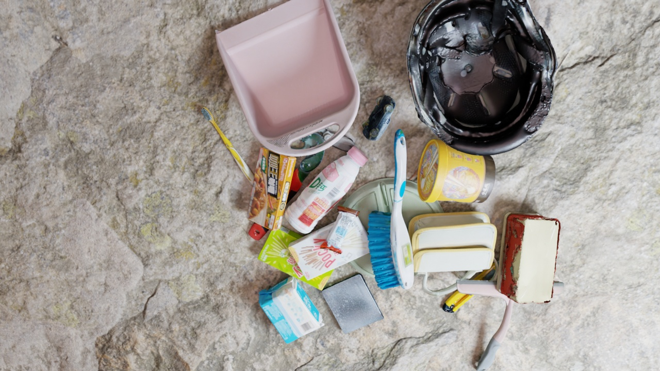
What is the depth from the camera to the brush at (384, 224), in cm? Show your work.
Opposite edges: (397, 130), (407, 289)
Actual span across the line of sight ≈ 30.1 cm
Span in pixels = √((407 - 397)² + (289 - 130)²) = 159 px
Focal length ≈ 470 px
Distance = focal length · actual span / span in pixels = 470 · 30.1 / 159 = 89.0 cm
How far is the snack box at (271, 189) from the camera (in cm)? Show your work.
Opposite edges: (279, 154), (261, 226)
Actual span across the line of sight ≈ 14.9 cm
Span in pixels = √((279 - 261)² + (226 - 154)²) = 74 px
Distance = focal length · actual span / span in pixels = 470 · 14.9 / 74 = 94.6 cm
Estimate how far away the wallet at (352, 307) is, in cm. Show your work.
Opposite edges: (340, 281), (363, 326)
Actual span across the line of sight ≈ 11.2 cm
Span in pixels = √((363 - 340)² + (326 - 281)²) = 51 px
Distance = focal length · actual span / span in pixels = 470 · 11.2 / 51 = 103.2 cm
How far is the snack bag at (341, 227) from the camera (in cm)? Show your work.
Opposite edges: (348, 208), (330, 250)
Actual span across the line of sight ≈ 9.0 cm
Span in pixels = √((348 - 330)² + (250 - 208)²) = 46 px
Distance = focal length · actual span / span in pixels = 470 · 9.0 / 46 = 92.0 cm
